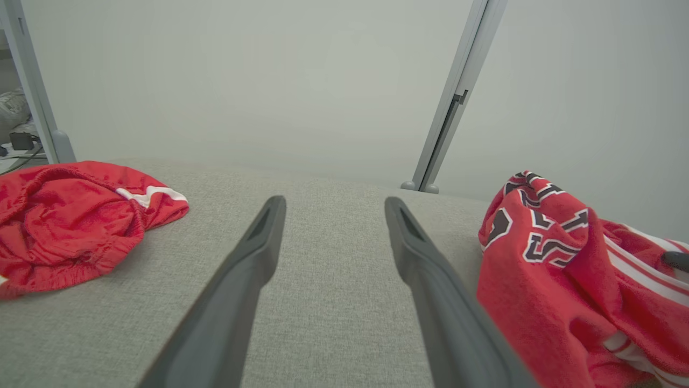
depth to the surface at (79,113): 66.0 cm
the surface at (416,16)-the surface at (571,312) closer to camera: the surface at (571,312)
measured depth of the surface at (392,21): 55.9 cm
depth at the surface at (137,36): 57.2 cm
